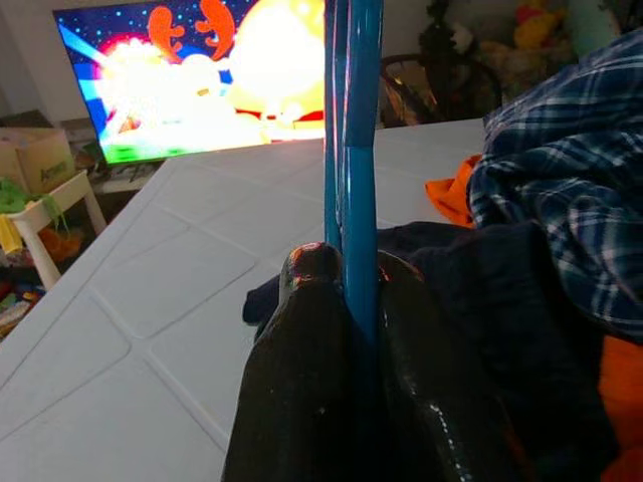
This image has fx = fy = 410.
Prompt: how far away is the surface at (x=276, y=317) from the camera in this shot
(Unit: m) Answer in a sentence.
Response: From the lens, the surface at (x=276, y=317) is about 0.069 meters away.

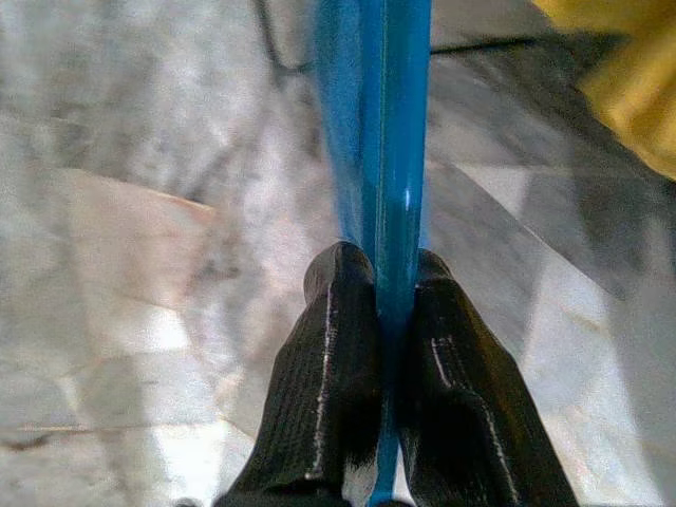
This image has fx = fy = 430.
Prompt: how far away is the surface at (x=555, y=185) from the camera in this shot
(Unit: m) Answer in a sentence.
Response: From the lens, the surface at (x=555, y=185) is about 0.809 meters away.

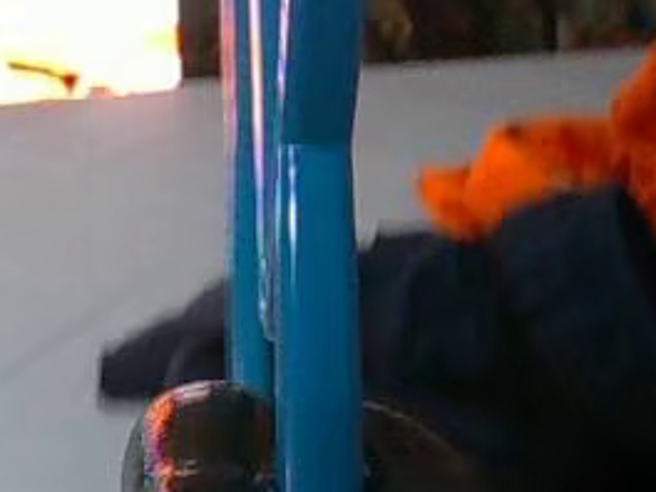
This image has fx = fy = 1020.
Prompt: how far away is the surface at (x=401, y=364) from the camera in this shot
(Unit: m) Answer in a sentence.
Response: From the lens, the surface at (x=401, y=364) is about 0.246 meters away.

